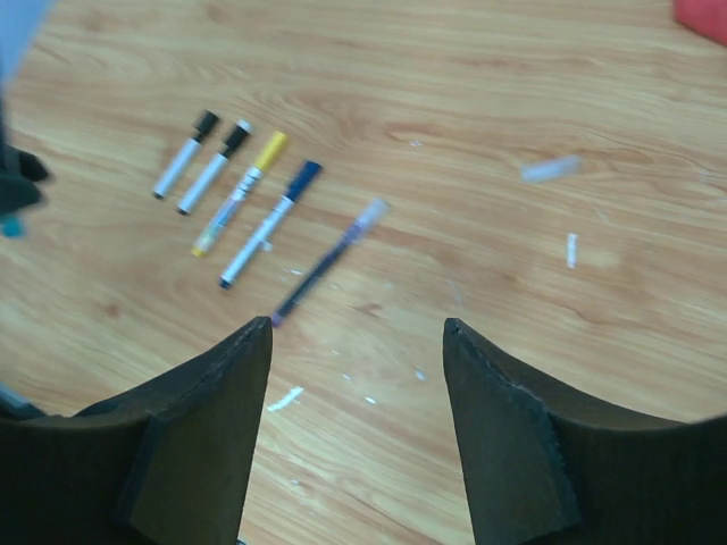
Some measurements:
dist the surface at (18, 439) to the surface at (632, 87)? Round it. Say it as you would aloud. forty-two centimetres
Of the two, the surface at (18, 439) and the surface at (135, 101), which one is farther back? the surface at (135, 101)
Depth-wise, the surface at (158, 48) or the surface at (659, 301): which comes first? the surface at (659, 301)
